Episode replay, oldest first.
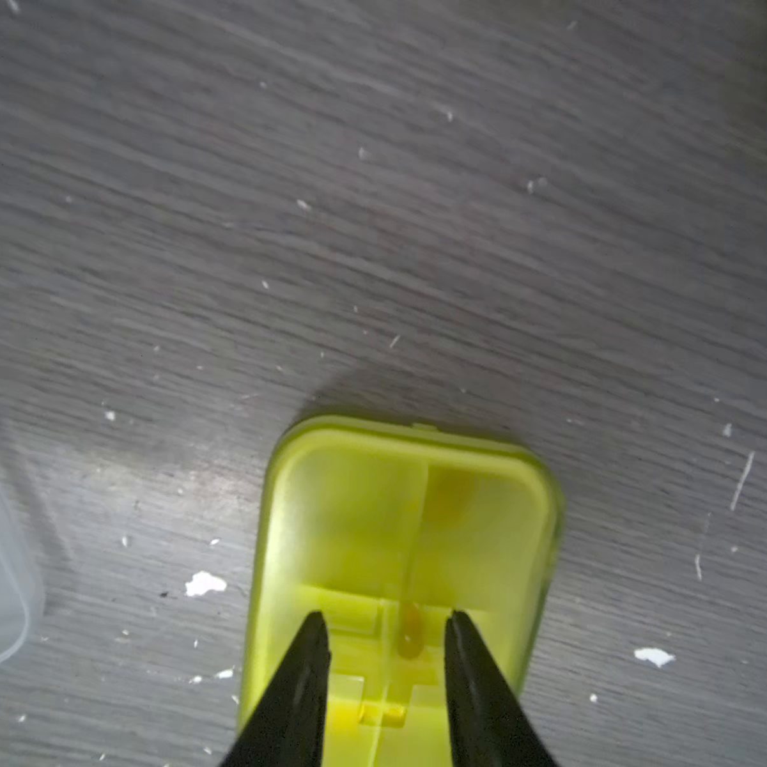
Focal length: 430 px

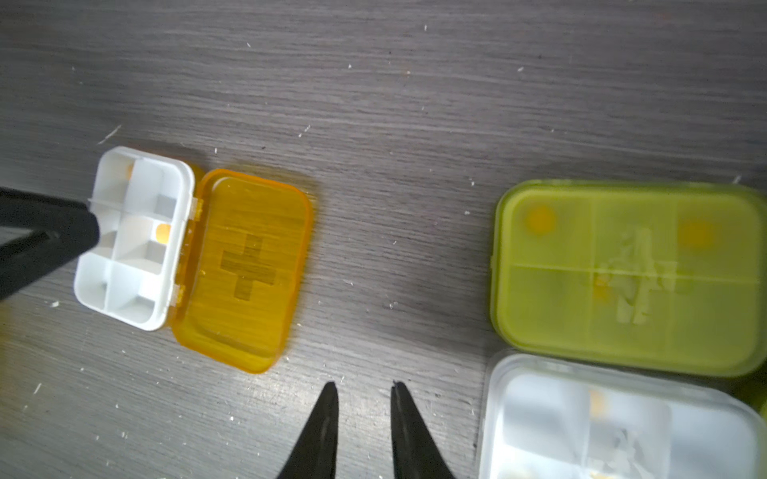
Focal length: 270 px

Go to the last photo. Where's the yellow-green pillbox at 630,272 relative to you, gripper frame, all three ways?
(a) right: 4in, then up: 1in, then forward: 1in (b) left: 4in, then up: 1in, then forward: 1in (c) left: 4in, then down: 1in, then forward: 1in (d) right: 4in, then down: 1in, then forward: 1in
a
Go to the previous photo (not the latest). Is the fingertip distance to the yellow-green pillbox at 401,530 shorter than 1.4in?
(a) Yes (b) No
a
